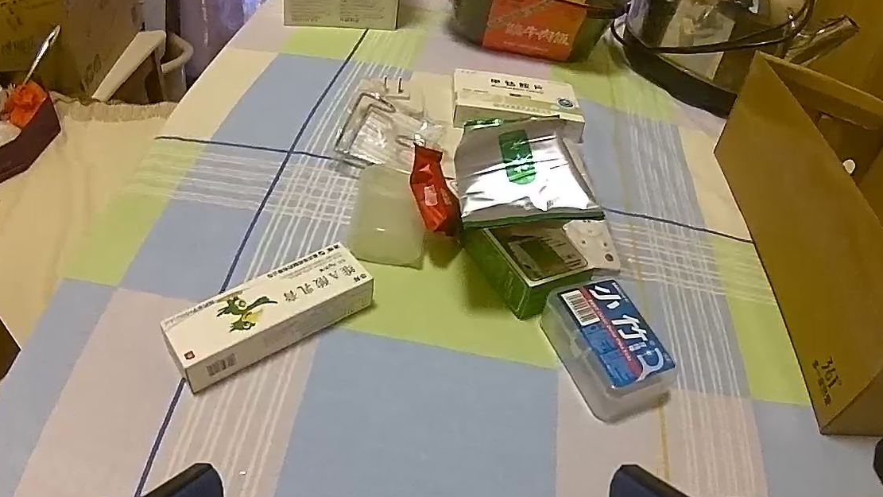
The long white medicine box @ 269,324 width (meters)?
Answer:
0.045 m, roughly.
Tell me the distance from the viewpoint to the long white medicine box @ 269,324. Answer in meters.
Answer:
Estimated at 0.327 m.
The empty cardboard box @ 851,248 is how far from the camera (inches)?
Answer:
About 12.9 in.
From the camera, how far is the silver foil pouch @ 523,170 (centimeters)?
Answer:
Depth: 34.6 cm.
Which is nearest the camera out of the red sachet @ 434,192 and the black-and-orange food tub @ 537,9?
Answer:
The red sachet is the nearer one.
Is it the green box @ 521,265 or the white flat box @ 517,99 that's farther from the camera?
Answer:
That would be the white flat box.
